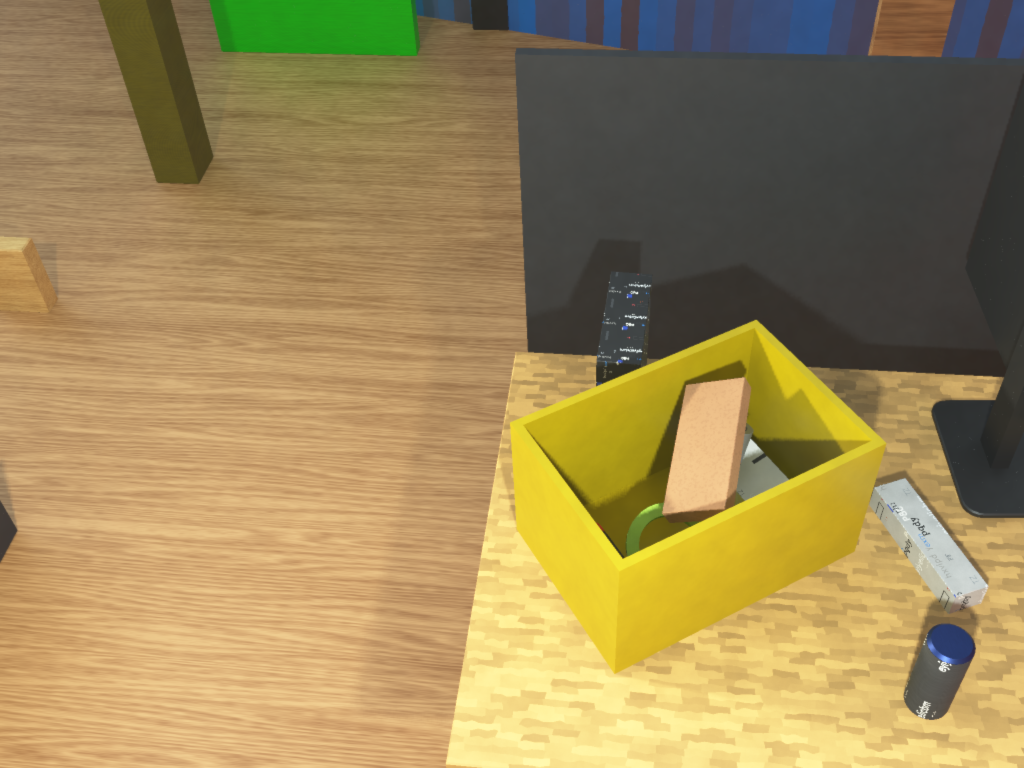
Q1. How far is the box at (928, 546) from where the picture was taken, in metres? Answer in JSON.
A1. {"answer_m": 1.46}

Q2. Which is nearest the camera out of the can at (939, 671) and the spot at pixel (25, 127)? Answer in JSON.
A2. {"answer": "can at (939, 671)"}

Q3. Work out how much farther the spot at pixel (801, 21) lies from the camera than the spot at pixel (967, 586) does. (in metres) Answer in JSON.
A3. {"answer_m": 2.56}

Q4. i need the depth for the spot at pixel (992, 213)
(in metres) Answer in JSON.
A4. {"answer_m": 1.64}

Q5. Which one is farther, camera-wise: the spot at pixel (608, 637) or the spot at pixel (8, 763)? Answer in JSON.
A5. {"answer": "spot at pixel (8, 763)"}

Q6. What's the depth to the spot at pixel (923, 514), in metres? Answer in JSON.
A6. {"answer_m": 1.50}

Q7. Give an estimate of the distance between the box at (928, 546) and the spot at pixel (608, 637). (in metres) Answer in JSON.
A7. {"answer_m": 0.45}

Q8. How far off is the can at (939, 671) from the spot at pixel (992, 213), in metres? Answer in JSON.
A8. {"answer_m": 0.73}

